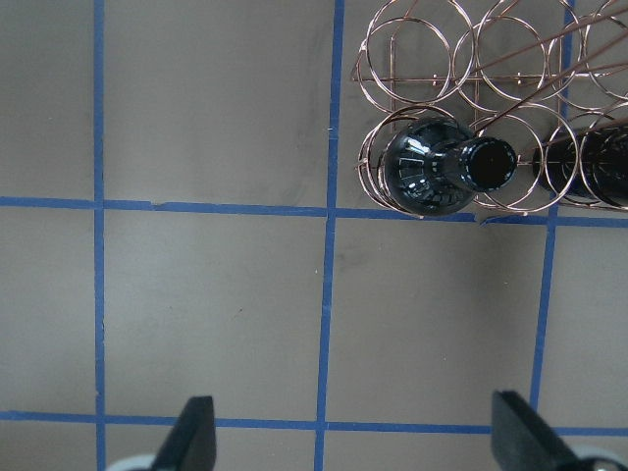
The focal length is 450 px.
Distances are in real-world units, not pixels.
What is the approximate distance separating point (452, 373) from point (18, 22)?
586 millimetres

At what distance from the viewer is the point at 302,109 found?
0.469 metres

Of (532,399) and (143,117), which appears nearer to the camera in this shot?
(143,117)

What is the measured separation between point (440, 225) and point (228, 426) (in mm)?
322

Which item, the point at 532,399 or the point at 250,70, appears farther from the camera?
the point at 532,399

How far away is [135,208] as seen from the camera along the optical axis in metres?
0.478

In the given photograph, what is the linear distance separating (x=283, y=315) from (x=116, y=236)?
0.642ft

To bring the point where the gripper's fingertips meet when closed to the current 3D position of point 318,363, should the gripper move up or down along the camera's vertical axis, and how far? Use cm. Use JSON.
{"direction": "down", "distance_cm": 8.4}

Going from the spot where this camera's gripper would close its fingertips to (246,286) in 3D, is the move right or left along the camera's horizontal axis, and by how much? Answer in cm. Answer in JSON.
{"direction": "left", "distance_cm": 8.9}

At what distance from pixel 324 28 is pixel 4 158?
358mm

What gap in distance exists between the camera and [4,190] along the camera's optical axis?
1.554ft

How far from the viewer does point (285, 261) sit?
48.6cm

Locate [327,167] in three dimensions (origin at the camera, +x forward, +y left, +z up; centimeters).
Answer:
(47.5, -0.8, 6.8)

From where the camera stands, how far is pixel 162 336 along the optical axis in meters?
0.493

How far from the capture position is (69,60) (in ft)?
1.509

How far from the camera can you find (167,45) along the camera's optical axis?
459 mm

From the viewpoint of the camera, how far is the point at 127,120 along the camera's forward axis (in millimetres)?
467

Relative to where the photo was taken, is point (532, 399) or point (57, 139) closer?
point (57, 139)

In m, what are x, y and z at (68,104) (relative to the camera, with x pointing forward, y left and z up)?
(0.465, 0.259, 0.132)

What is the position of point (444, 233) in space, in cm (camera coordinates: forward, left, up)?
(48.4, -13.3, -0.1)

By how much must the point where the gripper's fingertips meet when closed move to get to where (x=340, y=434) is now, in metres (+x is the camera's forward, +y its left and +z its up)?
(0.348, -0.012, -0.166)

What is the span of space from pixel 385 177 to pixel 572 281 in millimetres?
293

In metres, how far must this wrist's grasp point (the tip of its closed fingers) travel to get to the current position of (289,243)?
0.330

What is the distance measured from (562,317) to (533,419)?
16.86 inches

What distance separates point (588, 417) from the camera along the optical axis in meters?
0.510
